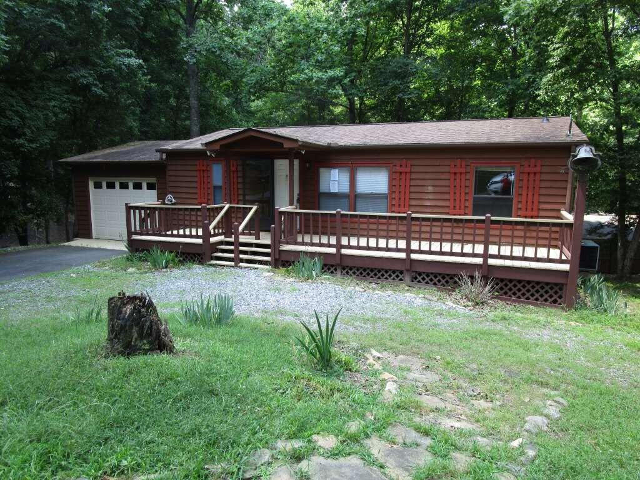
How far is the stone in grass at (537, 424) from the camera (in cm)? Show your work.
Edges: (524, 424), (548, 424)
Physical size ≈ 17.5 cm
Size in the image = 548 - 524 = 24 px
Focal length ≈ 450 px
Distance from the camera = focal length × physical size / size in the image = 450 × 17.5 / 24 = 328.1 cm
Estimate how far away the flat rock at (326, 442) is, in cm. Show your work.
Edges: (312, 440), (337, 441)
Physical size ≈ 16.3 cm
Size in the image = √((337 - 312)² + (441 - 440)²) = 25 px
Distance from the camera = focal length × physical size / size in the image = 450 × 16.3 / 25 = 293.4 cm
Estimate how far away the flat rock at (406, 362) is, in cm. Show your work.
Edges: (390, 359), (423, 366)
Physical size ≈ 33.3 cm
Size in the image = √((423 - 390)² + (366 - 359)²) = 34 px
Distance from the camera = focal length × physical size / size in the image = 450 × 33.3 / 34 = 440.7 cm
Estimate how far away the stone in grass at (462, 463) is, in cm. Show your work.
Edges: (451, 460), (472, 460)
Physical size ≈ 12.4 cm
Size in the image = 472 - 451 = 21 px
Distance from the camera = focal length × physical size / size in the image = 450 × 12.4 / 21 = 265.7 cm
